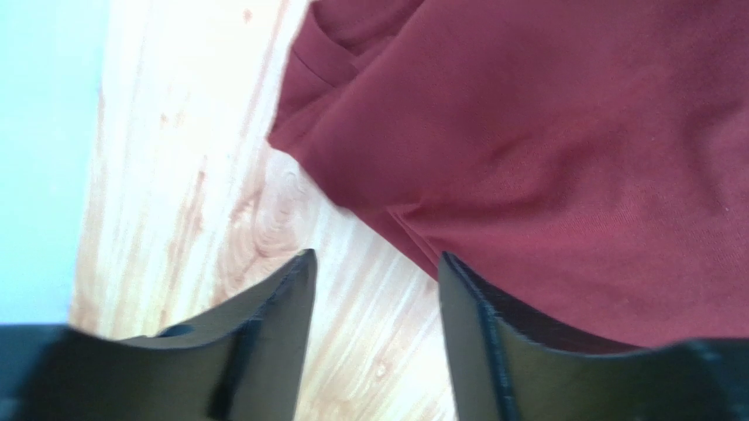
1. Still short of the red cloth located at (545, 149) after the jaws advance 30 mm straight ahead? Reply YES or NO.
YES.
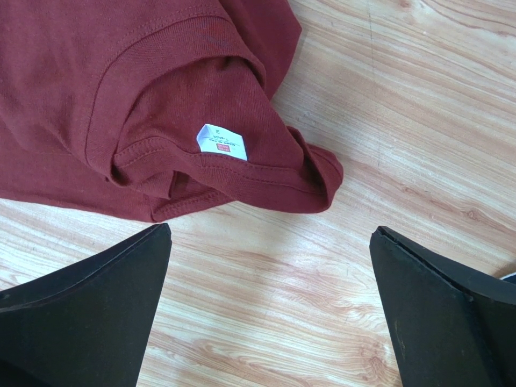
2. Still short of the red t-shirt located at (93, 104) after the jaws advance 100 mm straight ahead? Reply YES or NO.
NO.
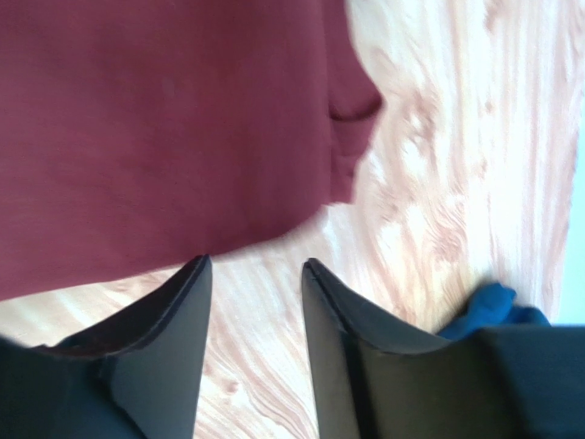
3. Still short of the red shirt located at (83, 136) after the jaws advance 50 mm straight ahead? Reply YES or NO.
NO.
